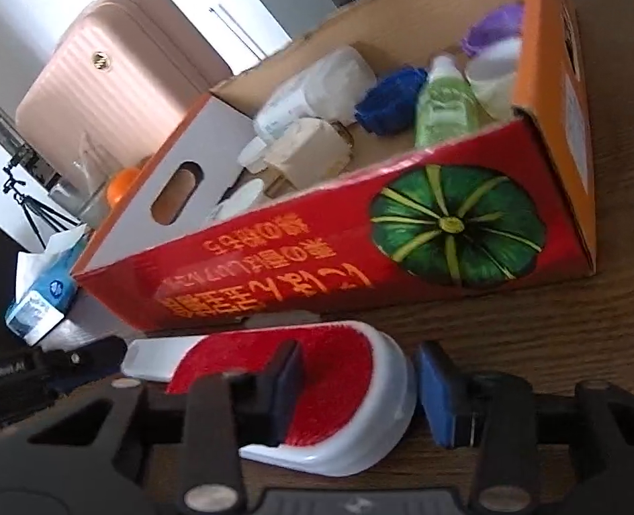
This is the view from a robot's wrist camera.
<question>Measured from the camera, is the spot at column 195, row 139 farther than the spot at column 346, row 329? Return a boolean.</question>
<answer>True</answer>
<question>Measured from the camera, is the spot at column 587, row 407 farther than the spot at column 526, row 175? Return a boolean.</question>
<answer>False</answer>
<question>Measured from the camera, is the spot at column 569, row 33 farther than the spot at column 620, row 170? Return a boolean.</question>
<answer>True</answer>
